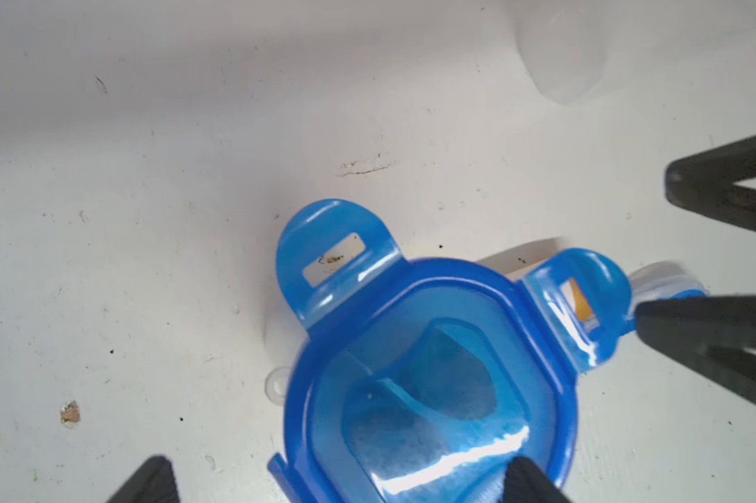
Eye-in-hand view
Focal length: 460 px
Q1. How much reach is still needed along the approach axis to get level with the blue lid located at (446, 356)?
A1. Roughly 4.2cm

Q2. Is the gripper pointing at the blue lid located at (446, 356) tightly enough, meaning within 2cm? Answer yes or no.
A2. No

